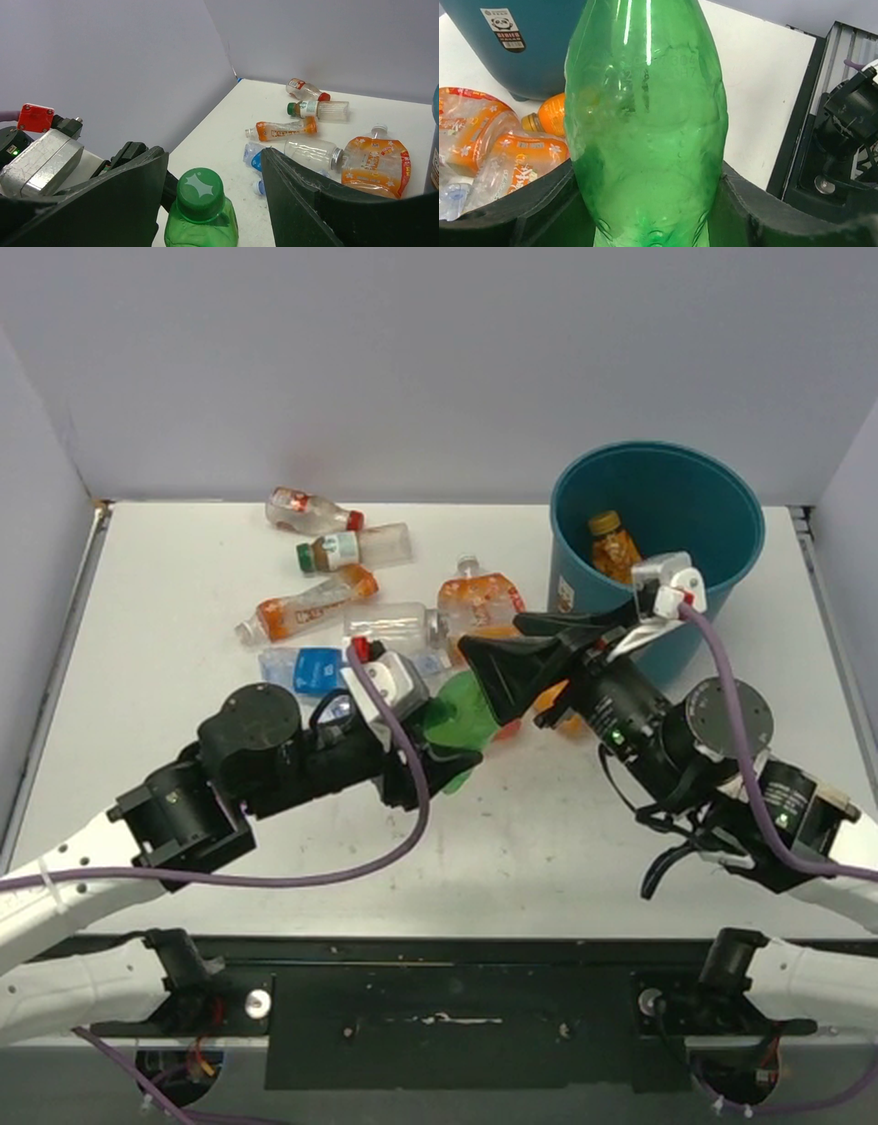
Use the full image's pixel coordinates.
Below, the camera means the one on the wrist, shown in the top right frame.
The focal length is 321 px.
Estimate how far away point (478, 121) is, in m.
0.43
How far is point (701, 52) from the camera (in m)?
0.09
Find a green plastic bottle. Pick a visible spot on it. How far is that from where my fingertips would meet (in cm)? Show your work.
Where the fingertips would meet: pixel (650, 156), depth ≈ 14.9 cm
Green plastic bottle: pixel (645, 116), depth ≈ 8.7 cm
Ahead = object depth − fingertip depth = 8.7 − 14.9 = -6.2 cm
Right of the fingertips ≈ 0.1 cm
Down from the fingertips ≈ -1.8 cm
Straight-line distance = √(ahead² + right² + down²) = √((-6.2)² + 0.1² + (-1.8)²) = 6.5 cm
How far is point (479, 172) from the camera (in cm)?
40.0
